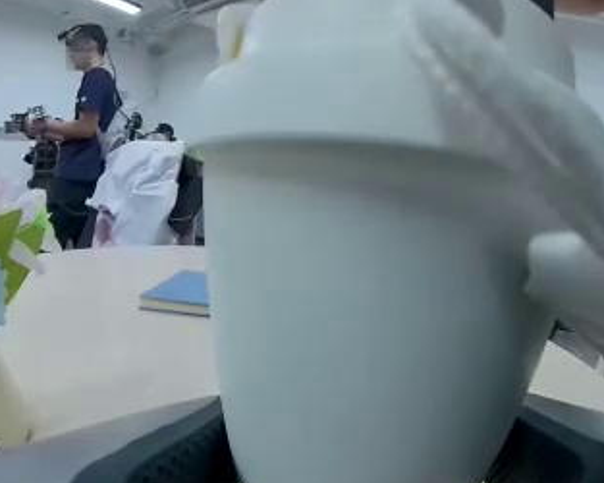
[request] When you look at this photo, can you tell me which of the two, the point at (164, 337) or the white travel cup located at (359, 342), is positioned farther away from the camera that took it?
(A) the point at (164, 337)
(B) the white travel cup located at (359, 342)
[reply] (A)
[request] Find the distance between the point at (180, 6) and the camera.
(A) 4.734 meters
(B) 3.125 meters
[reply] (B)
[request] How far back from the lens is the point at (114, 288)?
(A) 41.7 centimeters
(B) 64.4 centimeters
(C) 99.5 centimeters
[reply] (A)
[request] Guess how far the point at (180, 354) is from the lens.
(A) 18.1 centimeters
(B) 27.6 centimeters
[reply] (B)
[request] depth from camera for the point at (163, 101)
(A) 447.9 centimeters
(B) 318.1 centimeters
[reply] (A)
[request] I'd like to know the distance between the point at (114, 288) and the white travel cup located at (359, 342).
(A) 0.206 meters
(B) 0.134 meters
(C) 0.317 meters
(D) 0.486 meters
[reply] (D)
